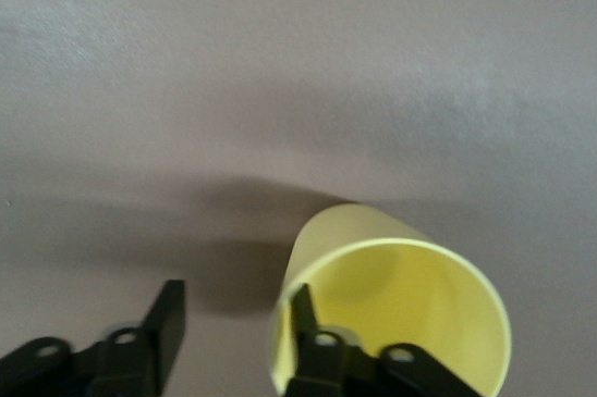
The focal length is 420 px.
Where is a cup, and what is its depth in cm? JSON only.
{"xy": [394, 298], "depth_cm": 19.6}
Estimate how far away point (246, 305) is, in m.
0.21
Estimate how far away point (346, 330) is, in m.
0.13
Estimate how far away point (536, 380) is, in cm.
23.5
